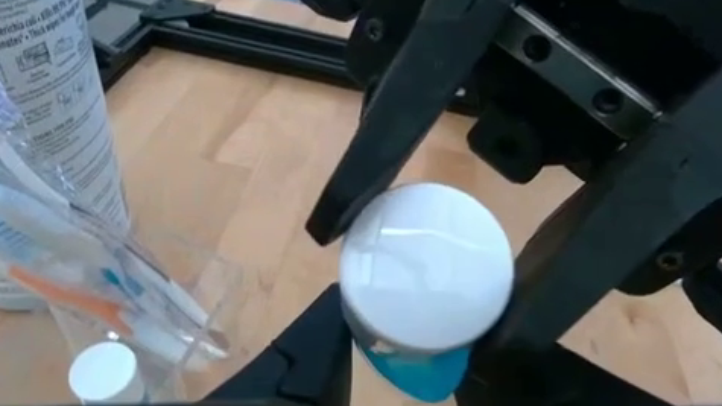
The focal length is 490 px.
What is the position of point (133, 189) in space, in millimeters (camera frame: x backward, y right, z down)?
(-365, -171, -10)

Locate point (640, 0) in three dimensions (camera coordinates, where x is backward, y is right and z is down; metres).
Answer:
(-0.104, 0.058, -0.042)

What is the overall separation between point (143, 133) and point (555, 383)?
0.42 meters

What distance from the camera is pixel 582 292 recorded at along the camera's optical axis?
0.216 feet

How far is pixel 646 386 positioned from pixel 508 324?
30.9 cm

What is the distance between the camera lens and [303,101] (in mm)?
487

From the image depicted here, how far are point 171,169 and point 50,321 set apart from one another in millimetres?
147

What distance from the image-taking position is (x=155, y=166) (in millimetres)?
387

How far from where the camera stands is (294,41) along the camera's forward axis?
0.54 meters

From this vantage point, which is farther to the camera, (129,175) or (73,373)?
(129,175)

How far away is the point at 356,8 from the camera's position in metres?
0.14

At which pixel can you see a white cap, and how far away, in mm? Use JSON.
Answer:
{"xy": [104, 376], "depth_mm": 169}

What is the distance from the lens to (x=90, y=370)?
170 mm

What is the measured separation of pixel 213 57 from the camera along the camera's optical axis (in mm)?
514

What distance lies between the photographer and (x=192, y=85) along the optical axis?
1.559 feet

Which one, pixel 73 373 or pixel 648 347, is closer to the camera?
pixel 73 373

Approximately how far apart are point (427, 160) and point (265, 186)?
151 millimetres

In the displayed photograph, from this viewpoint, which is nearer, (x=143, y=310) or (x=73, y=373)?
(x=73, y=373)
